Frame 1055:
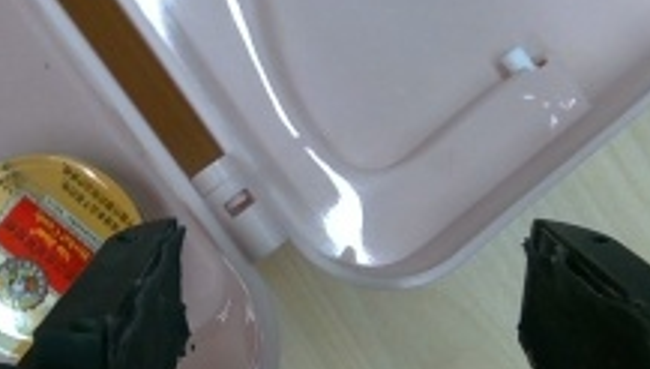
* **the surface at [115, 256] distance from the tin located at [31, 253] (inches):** 5.5
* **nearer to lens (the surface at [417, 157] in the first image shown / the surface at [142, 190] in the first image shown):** surface at [417, 157] in the first image shown
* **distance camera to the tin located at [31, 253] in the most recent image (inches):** 8.2
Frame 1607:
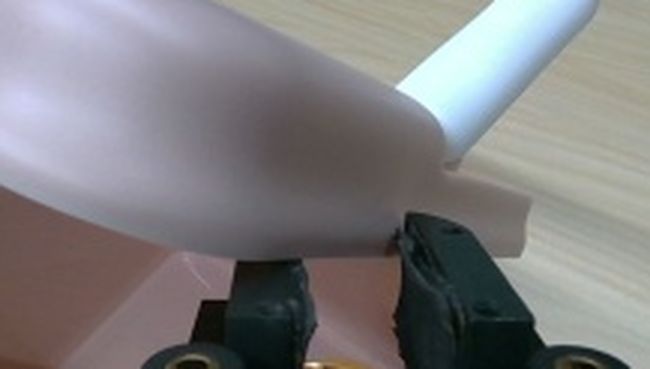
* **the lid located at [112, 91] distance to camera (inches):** 2.9
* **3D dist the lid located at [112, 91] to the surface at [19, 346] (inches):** 11.4
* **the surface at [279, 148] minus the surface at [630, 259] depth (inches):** -9.7
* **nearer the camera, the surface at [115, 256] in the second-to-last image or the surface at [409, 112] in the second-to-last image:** surface at [115, 256] in the second-to-last image
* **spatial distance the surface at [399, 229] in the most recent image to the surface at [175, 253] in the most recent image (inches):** 11.6
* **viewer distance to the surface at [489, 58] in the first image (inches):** 6.8
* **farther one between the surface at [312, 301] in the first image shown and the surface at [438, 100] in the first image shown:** surface at [312, 301] in the first image shown
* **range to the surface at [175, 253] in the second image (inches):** 15.1
